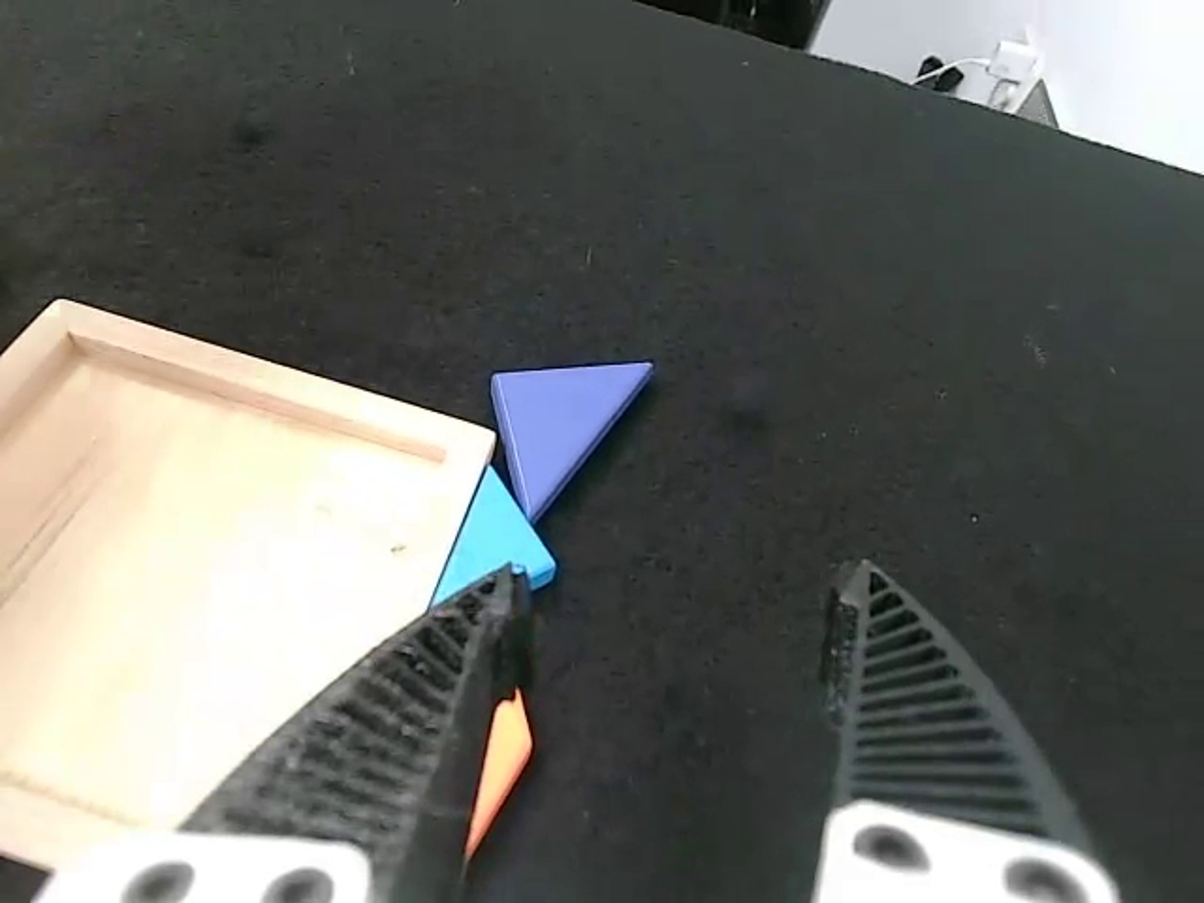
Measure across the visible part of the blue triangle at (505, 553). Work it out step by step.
Physical size: about 2.4 cm
Edge pixels: (459, 534), (553, 573)
Size in pixels = sqrt((553 - 459)^2 + (573 - 534)^2) = 102 px
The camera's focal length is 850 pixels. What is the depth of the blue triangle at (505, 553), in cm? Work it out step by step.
Distance from the camera = focal length * physical size / size in pixels = 850 * 2.4 / 102 = 20.0 cm
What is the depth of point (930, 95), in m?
0.36
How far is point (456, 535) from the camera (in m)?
0.20
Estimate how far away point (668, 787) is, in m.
0.18
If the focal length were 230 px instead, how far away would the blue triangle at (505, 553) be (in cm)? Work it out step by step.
Distance from the camera = focal length * physical size / size in pixels = 230 * 2.4 / 102 = 5.4 cm
